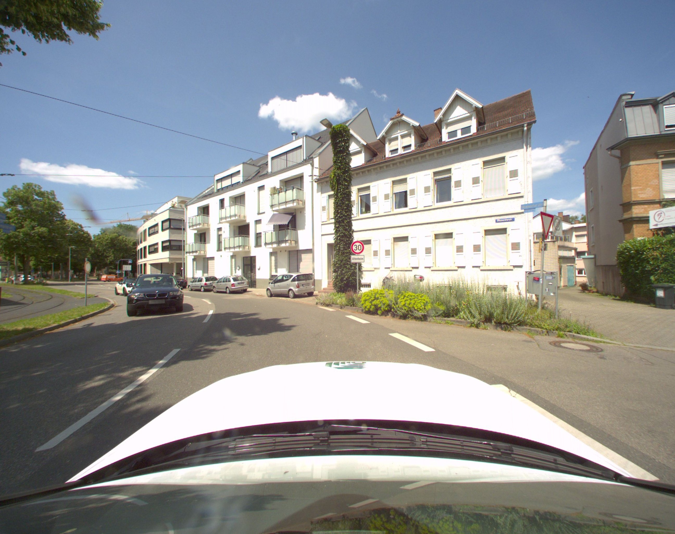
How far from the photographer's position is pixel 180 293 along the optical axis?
419 inches

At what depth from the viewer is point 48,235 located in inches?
1732

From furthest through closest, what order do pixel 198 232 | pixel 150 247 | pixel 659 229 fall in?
pixel 150 247
pixel 198 232
pixel 659 229

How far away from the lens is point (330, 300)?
11.6 metres

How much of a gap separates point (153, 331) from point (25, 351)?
220 centimetres

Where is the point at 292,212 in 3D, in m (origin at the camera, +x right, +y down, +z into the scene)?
(-4.09, -4.25, 20.75)

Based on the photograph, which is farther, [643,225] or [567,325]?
[643,225]

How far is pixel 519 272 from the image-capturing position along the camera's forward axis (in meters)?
12.4

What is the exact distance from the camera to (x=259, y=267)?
23.5 metres

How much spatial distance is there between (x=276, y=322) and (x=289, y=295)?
824cm

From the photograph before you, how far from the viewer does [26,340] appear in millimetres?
6400

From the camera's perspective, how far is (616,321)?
731 centimetres

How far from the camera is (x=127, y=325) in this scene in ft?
26.0

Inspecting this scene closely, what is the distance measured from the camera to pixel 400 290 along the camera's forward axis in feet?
29.0

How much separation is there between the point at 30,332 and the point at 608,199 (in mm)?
28092

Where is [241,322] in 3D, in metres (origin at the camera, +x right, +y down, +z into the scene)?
(-3.12, 1.73, 7.81)

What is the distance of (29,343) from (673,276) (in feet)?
66.9

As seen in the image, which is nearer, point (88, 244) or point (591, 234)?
point (591, 234)

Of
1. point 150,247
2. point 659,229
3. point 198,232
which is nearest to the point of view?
point 659,229

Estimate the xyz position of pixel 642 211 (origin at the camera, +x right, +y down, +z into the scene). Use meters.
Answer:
(15.20, -2.72, 12.79)

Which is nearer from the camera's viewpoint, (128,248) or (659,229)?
(659,229)

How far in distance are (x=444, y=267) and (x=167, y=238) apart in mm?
37384

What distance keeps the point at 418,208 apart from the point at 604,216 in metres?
13.7
